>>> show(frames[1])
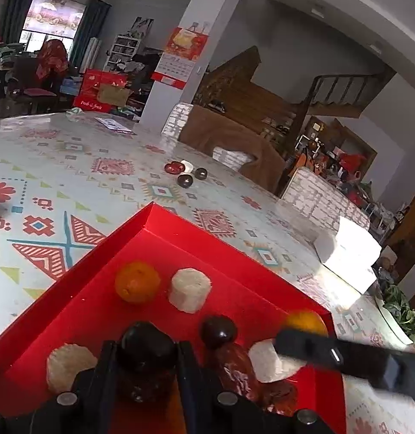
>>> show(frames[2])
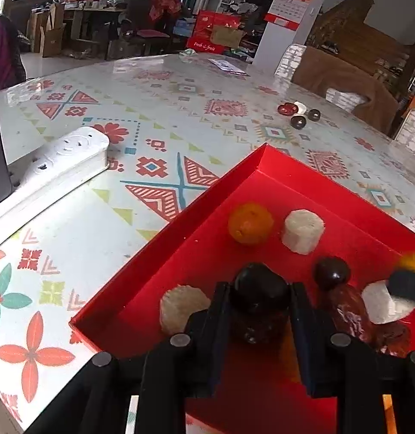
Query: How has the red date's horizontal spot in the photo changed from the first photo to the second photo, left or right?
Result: right
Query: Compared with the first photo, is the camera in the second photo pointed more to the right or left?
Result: left
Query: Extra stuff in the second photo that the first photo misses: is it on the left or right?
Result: left
